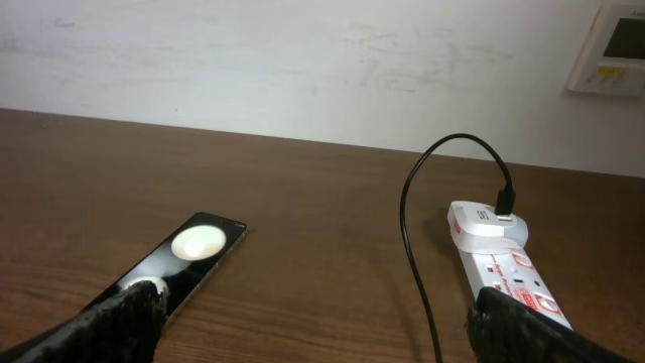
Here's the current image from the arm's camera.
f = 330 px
How far apart are the charger at [484, 224] and the spot at pixel [424, 72] in real space, point to point (centimeters)?
Answer:
31.5
Please give distance of the spot at pixel [215, 83] from the spot at pixel [197, 77]. Answer in centimeters.
Answer:
3.5
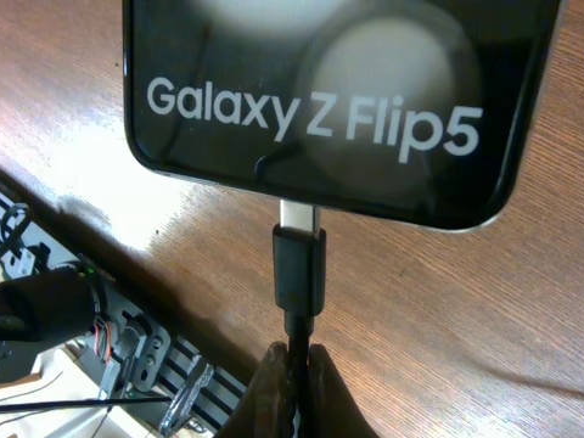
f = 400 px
How far apart are the spot at pixel [273, 201] and the charger at [299, 274] in real space, point to point (centimeters)?
Answer:
22.1
Please give distance of the spot at pixel [258, 325] from the spot at pixel [125, 203]. Answer in centimeters.
Answer:
16.4
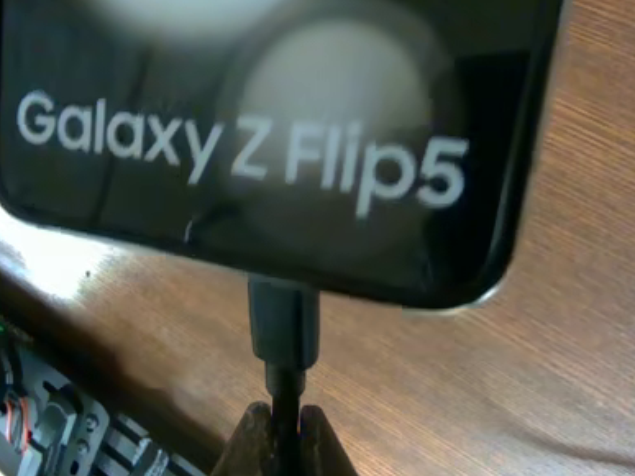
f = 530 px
How far apart are the spot at pixel [578, 94] and the phone at [263, 105] in real space, point to point (centimeters)?
Answer:
22.4
Please give distance of the spot at pixel [10, 191] from the spot at pixel [35, 360]. Answer in centimeters.
Answer:
30.2
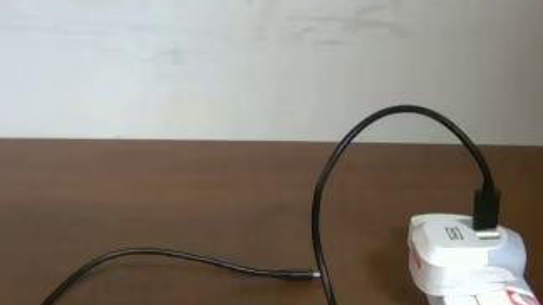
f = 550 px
How far apart are the charger at [465, 250] and the spot at pixel [186, 118] in real space, point to point (centimeters)?
Answer:
37.2
Please give distance of the spot at pixel [491, 74] from the spot at pixel [121, 91]. Answer in centimeters.
Answer:
40.6
